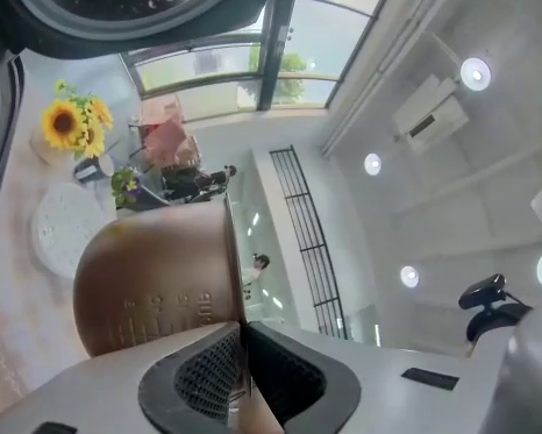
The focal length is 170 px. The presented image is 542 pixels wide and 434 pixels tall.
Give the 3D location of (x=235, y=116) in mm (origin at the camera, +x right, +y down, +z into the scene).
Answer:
(-781, -2422, 3947)

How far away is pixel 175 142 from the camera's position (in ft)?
6.933

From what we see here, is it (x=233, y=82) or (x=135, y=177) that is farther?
(x=233, y=82)

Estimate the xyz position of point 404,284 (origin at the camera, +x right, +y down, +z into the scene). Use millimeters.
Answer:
(3737, 1734, 4196)

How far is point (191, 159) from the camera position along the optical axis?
11.324ft

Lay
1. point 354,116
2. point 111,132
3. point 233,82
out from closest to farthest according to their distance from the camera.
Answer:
1. point 111,132
2. point 233,82
3. point 354,116

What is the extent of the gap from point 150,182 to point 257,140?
10.151 feet

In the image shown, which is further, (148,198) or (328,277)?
(328,277)

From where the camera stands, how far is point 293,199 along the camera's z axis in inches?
199.07

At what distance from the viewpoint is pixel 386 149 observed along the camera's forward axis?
4435mm

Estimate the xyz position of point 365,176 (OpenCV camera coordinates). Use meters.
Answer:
(2.865, -1.252, 5.157)

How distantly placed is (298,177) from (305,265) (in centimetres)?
255.6

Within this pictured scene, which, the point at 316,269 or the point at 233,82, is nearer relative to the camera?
the point at 233,82

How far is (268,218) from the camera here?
5.047 meters

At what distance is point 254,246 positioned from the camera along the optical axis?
21.823 feet

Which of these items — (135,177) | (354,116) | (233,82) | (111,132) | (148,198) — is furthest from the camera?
(354,116)

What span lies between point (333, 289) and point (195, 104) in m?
5.694

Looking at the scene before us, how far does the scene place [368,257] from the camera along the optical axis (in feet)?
16.718

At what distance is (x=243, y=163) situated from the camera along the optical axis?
565.5 centimetres

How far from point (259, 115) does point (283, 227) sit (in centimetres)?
288.4

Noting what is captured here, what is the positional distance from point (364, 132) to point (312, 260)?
4.046 meters

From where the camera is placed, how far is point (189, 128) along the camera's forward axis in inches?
142.64

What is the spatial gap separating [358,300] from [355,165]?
13.329 ft
